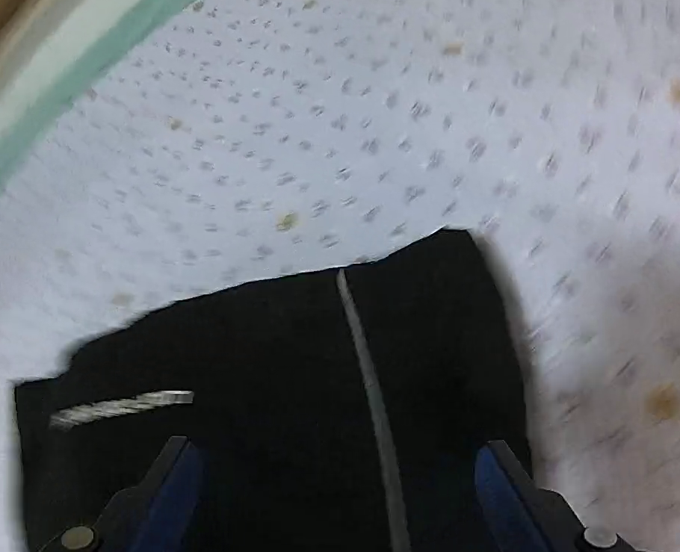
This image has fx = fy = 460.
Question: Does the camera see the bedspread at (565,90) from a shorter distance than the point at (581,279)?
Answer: No.

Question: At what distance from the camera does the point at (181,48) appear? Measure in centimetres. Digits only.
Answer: 57.3

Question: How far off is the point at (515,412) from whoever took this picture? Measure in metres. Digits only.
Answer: 0.245

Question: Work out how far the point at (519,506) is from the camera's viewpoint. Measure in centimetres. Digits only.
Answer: 8.0

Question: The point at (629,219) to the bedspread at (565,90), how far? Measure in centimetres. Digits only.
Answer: 11.7

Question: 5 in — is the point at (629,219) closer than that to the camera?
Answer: No.

